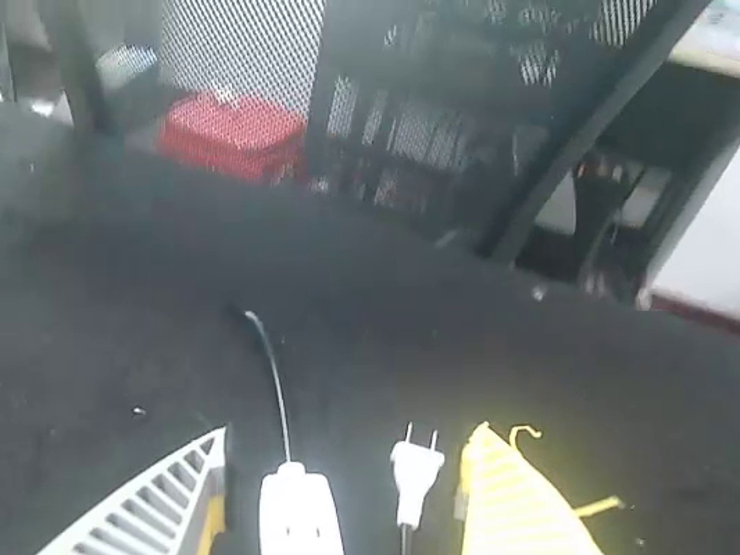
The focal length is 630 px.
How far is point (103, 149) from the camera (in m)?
0.518
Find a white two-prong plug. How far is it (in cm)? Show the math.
Pixel: (415, 464)
Endpoints: (393, 468), (432, 484)
Size in pixels = √((432 - 393)² + (484 - 468)²) = 42 px
Actual size ≈ 1.9 cm
Depth = focal length × actual size / size in pixels = 630 × 1.9 / 42 = 28.5 cm
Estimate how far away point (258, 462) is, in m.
0.297
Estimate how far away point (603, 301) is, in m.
0.438
